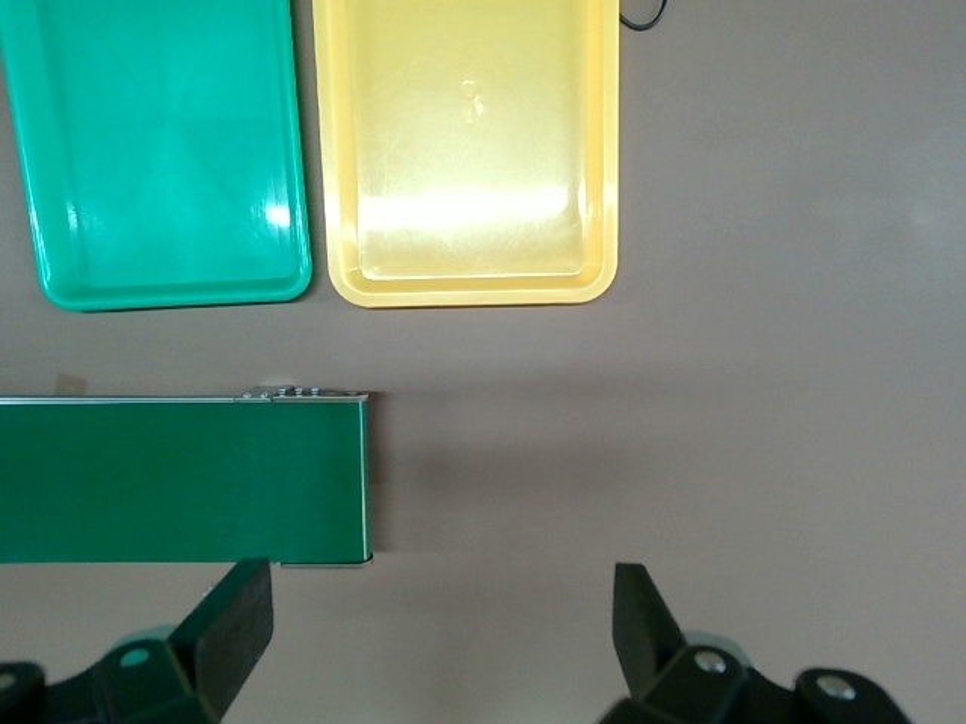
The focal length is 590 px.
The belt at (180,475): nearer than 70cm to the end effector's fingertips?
yes
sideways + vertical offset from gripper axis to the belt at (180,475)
left 25.8cm; down 8.0cm
